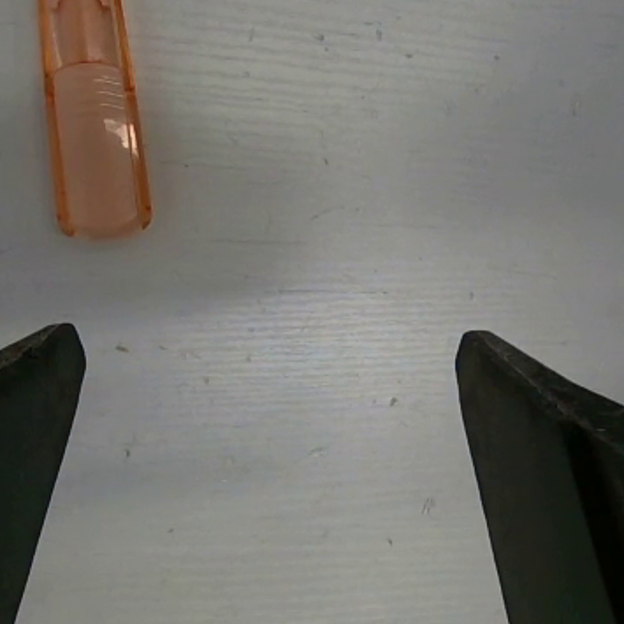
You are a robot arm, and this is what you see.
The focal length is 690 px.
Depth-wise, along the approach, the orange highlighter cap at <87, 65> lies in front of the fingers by 79 mm.
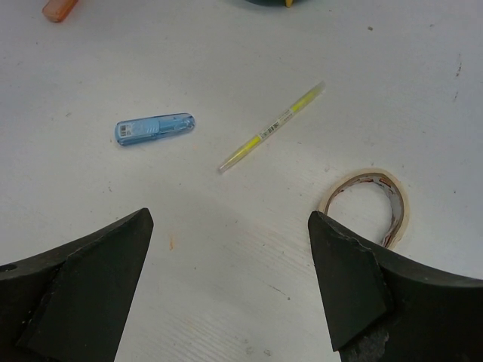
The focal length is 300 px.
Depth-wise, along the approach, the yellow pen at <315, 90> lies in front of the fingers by 211 mm.
